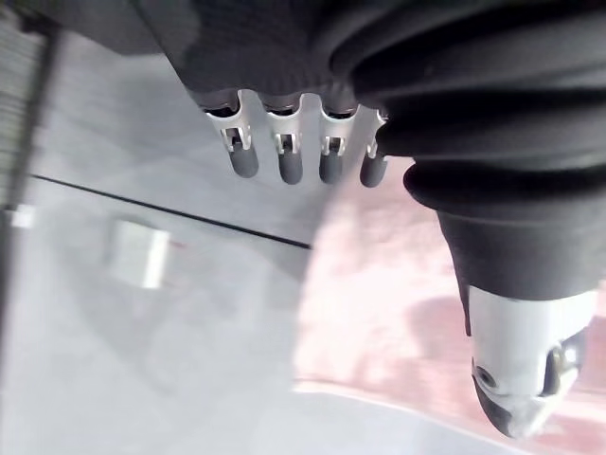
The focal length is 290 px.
Operator: Say the depth of pixel (427, 145). Measure in inches. A rough figure will do. Number only.
Robot: 2
Operator: Of pixel (543, 336) and pixel (212, 241), which is a longer way from the camera?
Robot: pixel (212, 241)
Operator: Please compare pixel (147, 391) and pixel (493, 176) and say which is nearer to the camera.
Robot: pixel (493, 176)
Operator: Give me the direct distance from pixel (531, 339) to pixel (427, 145). Measure in inches. A rough figure will do. Number only.
Robot: 2
Operator: Length of the straight line joining pixel (461, 205) and pixel (212, 241)? Measure in inches. A rough figure will do. Number only.
Robot: 13
